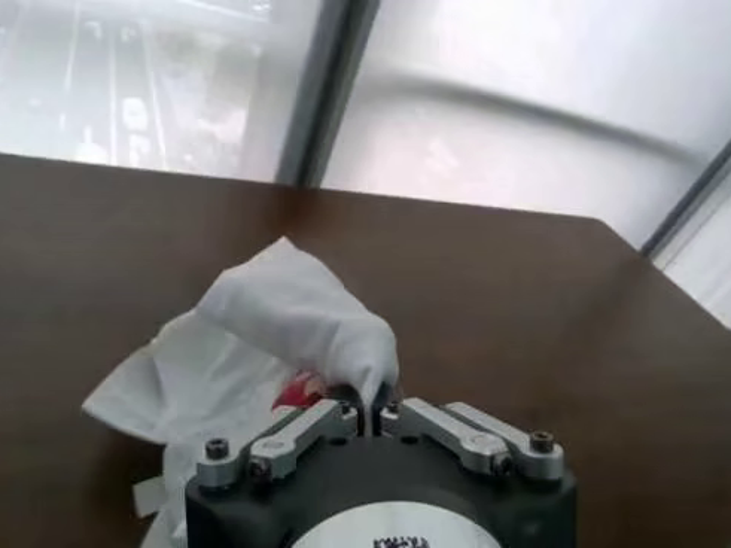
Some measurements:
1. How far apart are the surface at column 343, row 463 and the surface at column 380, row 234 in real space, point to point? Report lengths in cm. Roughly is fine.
55
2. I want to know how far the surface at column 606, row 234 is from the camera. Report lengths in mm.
1009
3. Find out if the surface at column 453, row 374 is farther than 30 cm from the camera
yep
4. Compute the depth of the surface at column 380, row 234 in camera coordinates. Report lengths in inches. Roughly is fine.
28
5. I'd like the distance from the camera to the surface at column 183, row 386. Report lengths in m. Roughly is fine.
0.31
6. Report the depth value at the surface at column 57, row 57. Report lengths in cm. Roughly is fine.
66
